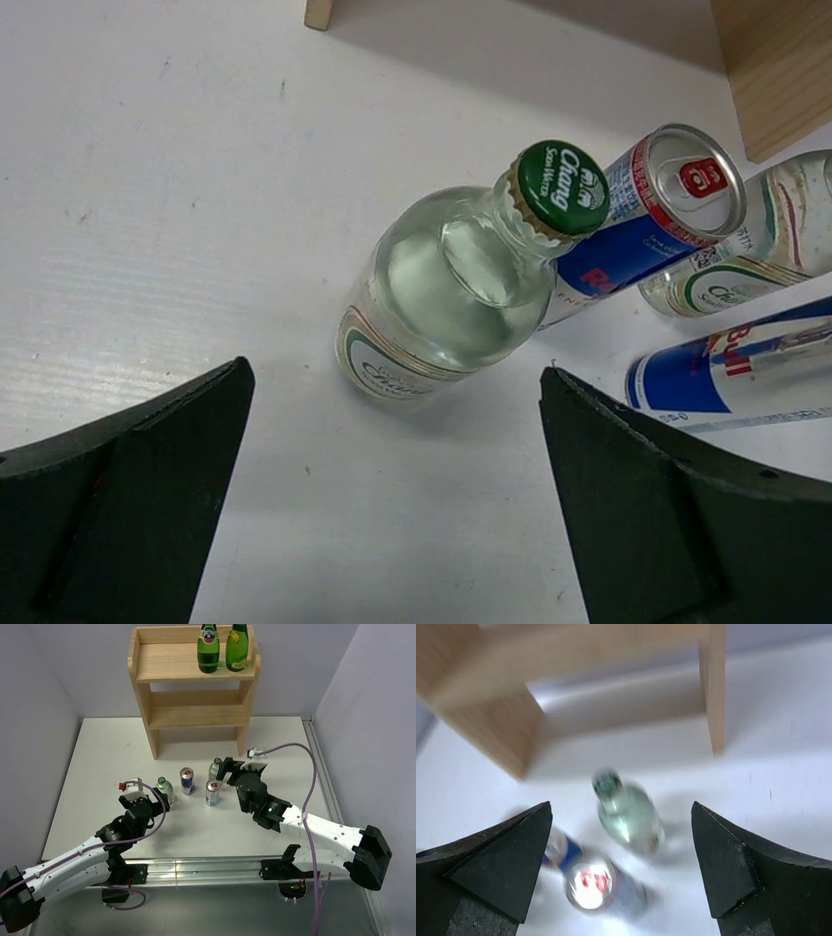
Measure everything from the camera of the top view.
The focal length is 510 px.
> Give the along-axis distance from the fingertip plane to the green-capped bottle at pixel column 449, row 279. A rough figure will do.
1 in.
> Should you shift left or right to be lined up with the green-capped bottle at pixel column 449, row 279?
Right.
